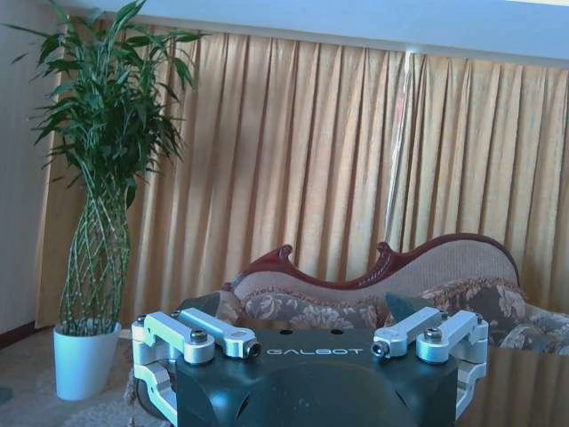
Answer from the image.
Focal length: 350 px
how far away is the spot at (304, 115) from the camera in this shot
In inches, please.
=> 101.1 in
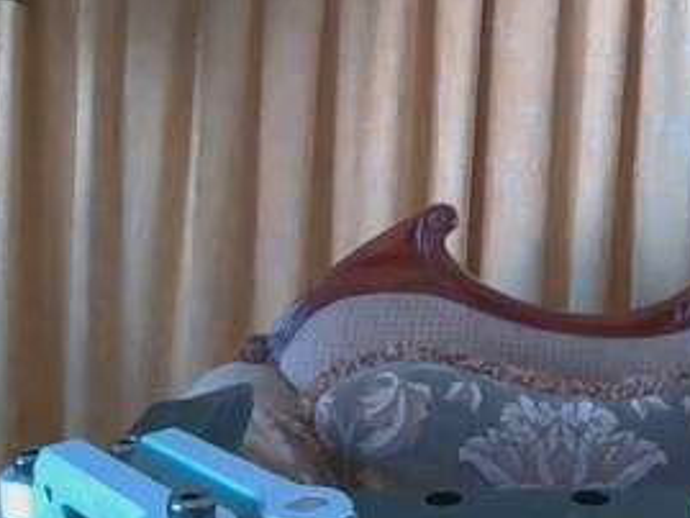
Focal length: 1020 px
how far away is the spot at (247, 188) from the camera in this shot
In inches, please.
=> 95.7 in
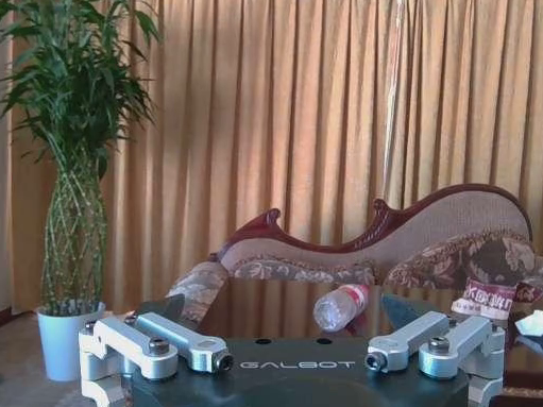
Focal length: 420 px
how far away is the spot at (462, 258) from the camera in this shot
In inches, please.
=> 77.4 in
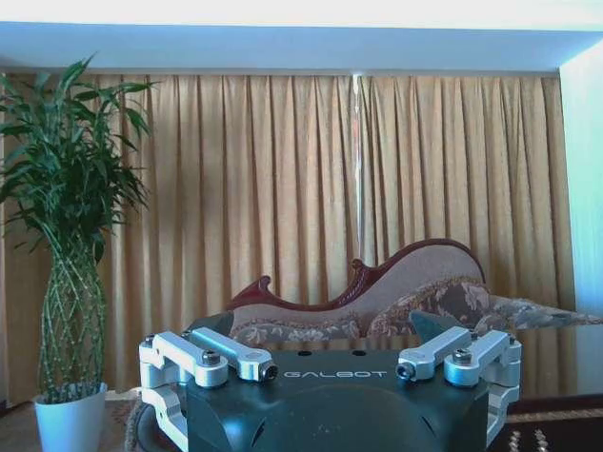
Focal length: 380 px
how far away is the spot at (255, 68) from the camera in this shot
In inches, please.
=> 108.4 in
